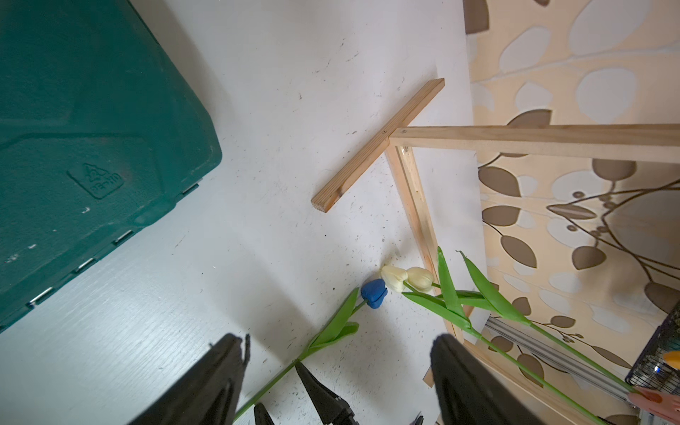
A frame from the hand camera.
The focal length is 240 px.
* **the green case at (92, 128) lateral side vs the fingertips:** left
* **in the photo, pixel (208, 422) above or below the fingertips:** below
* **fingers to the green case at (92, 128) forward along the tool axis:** 7 centimeters
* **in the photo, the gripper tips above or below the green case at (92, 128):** below
